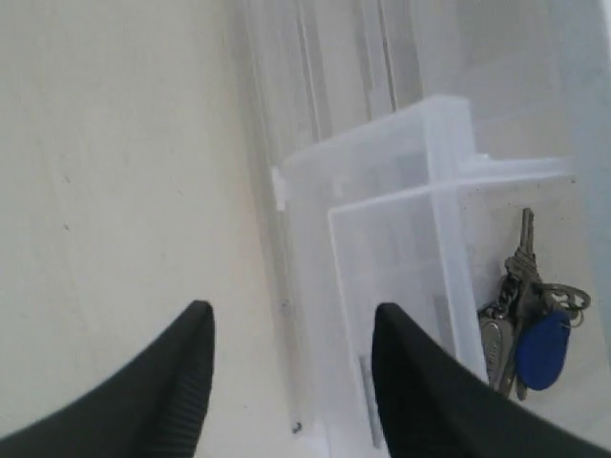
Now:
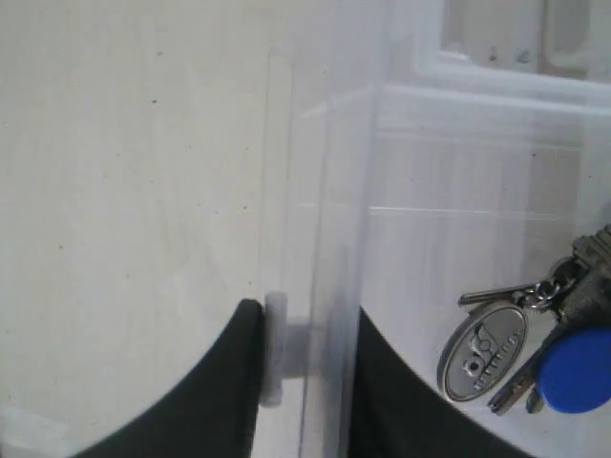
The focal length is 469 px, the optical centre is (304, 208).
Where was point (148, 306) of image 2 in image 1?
hidden
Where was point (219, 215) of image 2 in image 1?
[152, 328]
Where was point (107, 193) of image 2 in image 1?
[33, 329]
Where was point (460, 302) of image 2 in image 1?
hidden
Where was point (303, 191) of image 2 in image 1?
[230, 288]
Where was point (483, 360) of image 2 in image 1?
hidden
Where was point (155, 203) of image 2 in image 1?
[85, 330]
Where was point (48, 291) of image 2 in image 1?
out of view
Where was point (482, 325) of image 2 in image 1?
hidden
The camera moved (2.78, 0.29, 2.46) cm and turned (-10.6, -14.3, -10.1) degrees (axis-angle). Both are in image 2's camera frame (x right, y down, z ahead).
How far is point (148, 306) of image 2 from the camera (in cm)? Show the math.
In image 1: hidden, so can't triangulate
Depth by eye ≈ 27.7 cm
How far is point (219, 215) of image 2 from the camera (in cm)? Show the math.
In image 1: (152, 328)
Lens distortion: small
With the camera's turn undone = (152, 328) rotated by (10.6, 14.3, 10.1) degrees = (266, 219)
Shift in x = 266 - 219 = 47 px
Pixels from centre = 266 - 304 = -38 px
Depth = (focal length × move right - pixels from centre × move ahead) / shift = (469 × 2.78 - (-38) × 2.46) / 47 = (1303.82 - (-93.48)) / 47 = 1397.3 / 47 = 29.7 cm
